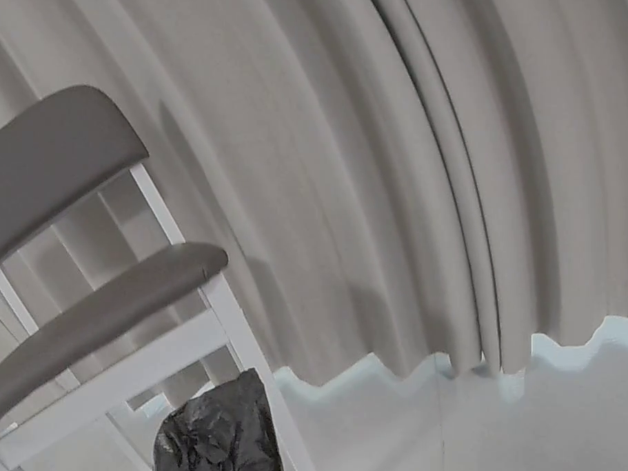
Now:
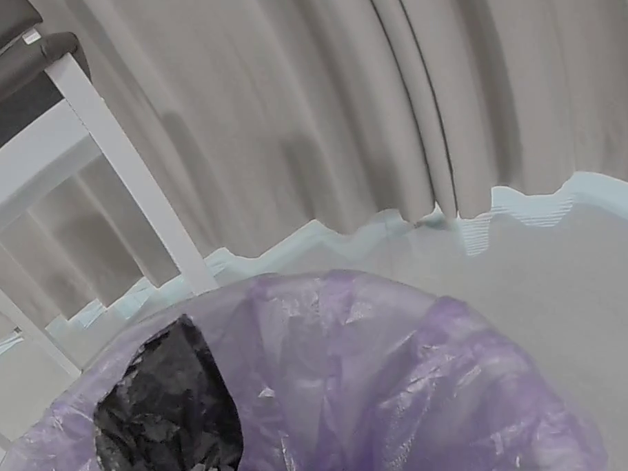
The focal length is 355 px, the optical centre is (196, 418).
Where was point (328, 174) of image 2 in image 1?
[391, 326]
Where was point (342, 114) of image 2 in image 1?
[408, 270]
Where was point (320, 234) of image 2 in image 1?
[376, 368]
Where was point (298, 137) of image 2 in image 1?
[367, 288]
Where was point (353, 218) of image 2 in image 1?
[408, 364]
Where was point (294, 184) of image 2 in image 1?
[357, 322]
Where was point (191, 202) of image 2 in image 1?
[263, 326]
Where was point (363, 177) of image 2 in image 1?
[420, 325]
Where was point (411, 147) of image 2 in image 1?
[466, 310]
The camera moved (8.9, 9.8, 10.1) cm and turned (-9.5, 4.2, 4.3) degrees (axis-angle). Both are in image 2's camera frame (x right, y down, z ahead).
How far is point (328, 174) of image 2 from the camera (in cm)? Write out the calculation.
Same point in image 1: (391, 326)
Lens distortion: too large to triangulate
Estimated depth ≈ 48.5 cm
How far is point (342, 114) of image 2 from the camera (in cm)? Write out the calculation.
Same point in image 1: (408, 270)
Lens distortion: too large to triangulate
Estimated depth ≈ 43.7 cm
